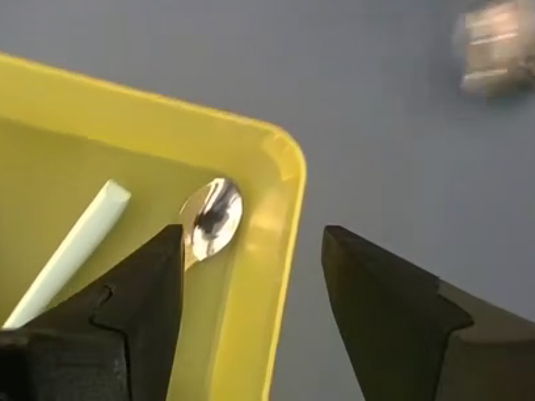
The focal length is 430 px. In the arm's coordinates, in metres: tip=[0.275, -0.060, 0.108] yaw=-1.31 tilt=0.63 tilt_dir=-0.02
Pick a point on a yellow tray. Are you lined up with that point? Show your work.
Yellow tray: at (34, 131)
Going straight down, the gripper lands at: (196, 260)
Gap right in the picture: about -0.082 m
Gap up in the picture: about 0.063 m
Picture right, in the arm's axes = (cos(yaw), sin(yaw)) = (cos(-1.31), sin(-1.31)) = (0.258, -0.966)
Picture up, in the arm's axes = (-sin(yaw), cos(yaw)) = (0.966, 0.258)
Move = gap right * picture right + gap up * picture up = -0.082 * (0.258, -0.966) + 0.063 * (0.966, 0.258) = (0.040, 0.095) m
Goal = tip + move = (0.275, -0.060) + (0.040, 0.095) = (0.315, 0.035) m
Length of the move = sqrt(0.040^2 + 0.095^2) = 0.103 m
Lined up (within 0.02 m)? 0.103 >= 0.02, so no
